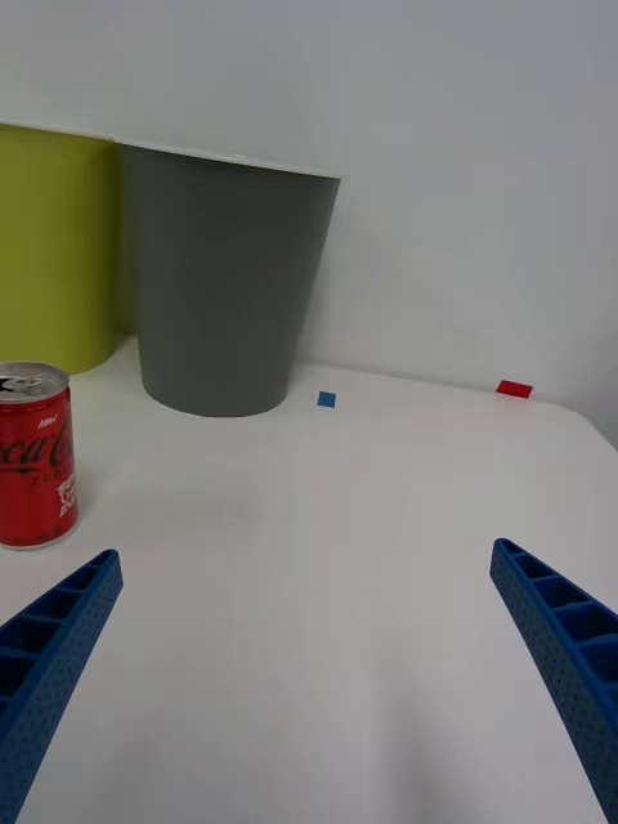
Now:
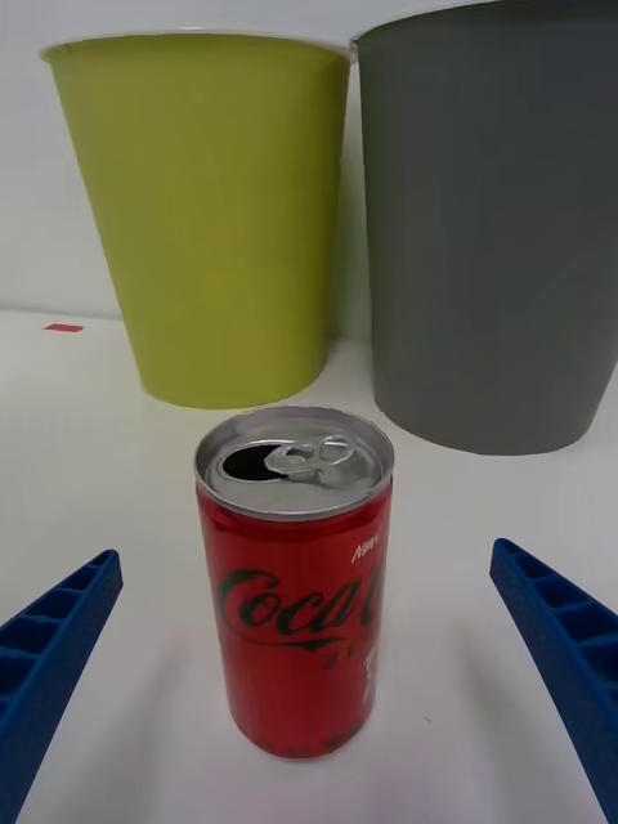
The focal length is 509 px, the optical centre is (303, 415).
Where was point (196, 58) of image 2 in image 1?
[1, 137]
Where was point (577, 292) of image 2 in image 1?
[247, 316]
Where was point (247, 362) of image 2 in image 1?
[42, 344]
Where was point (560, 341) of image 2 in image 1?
[241, 345]
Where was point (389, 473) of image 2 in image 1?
[64, 388]
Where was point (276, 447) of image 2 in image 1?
[11, 379]
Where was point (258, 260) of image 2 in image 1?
[50, 272]
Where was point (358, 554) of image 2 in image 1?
[42, 424]
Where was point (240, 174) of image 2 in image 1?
[35, 213]
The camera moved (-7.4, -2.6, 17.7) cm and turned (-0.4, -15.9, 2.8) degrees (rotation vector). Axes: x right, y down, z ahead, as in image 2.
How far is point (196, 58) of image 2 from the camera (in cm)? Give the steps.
In image 1: (1, 137)
Lens distortion: too large to triangulate
Depth ≈ 25.6 cm
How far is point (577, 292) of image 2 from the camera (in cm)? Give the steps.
In image 1: (247, 316)
Lens distortion: small
Corrected for the turn = (247, 316) rotated by (0.4, 15.9, -2.8) degrees = (384, 311)
Parallax in x = 384 - 577 = -193 px
Pixels from centre = 384 - 303 = 81 px
Depth = (focal length · move right - pixels from centre · move ahead) / parallax = (509 · (-7.4) - 81 · 17.7) / (-193) = (-3766.6 - 1433.7) / (-193) = -5200.3 / (-193) = 26.9 cm
